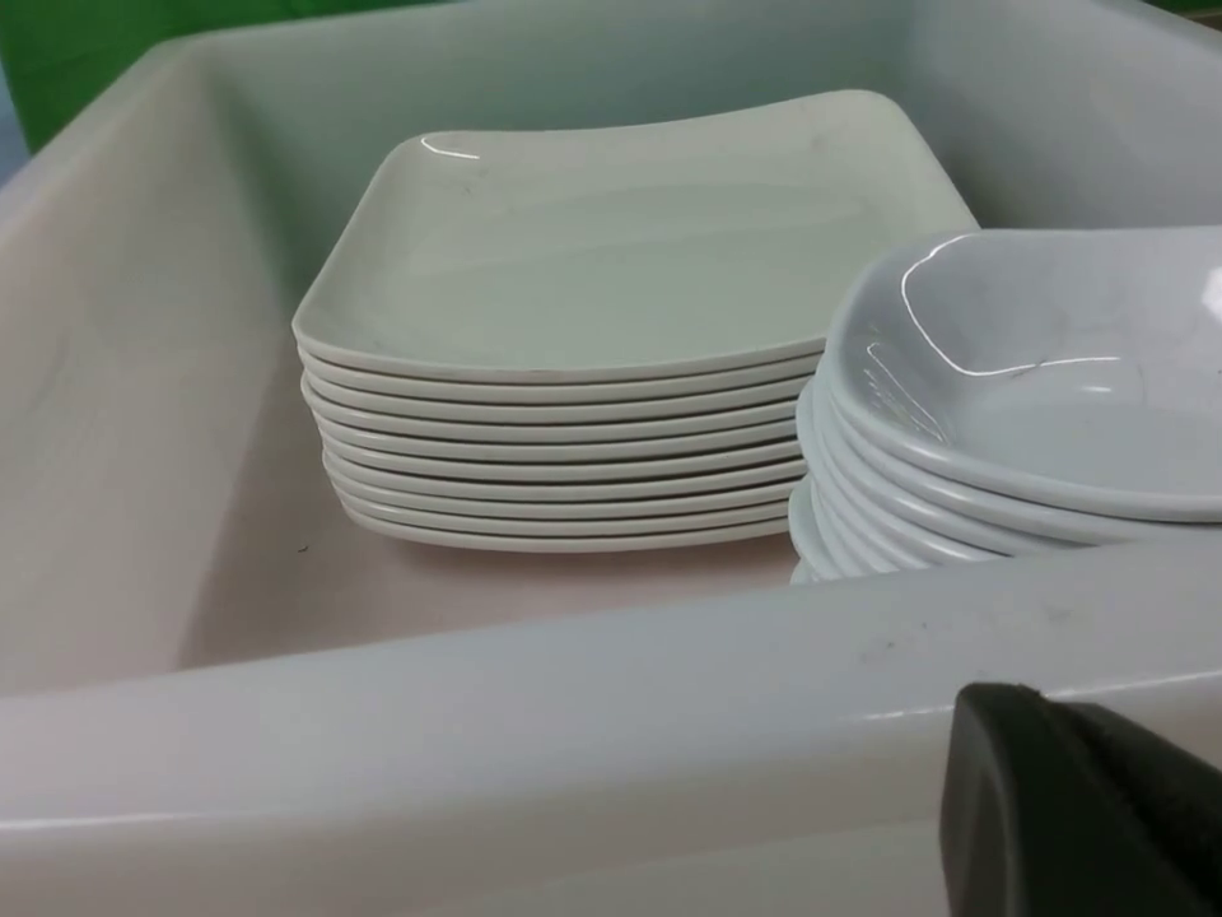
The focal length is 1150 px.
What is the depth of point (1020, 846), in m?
0.08
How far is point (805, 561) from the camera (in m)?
0.26
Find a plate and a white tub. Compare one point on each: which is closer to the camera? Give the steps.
Plate: at (648, 250), depth ≈ 46.7 cm
White tub: at (71, 530), depth ≈ 32.5 cm
Compare the depths: 32.5 < 46.7
Closer: white tub
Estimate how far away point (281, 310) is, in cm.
55.2
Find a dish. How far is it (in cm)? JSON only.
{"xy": [1174, 383], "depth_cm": 26.6}
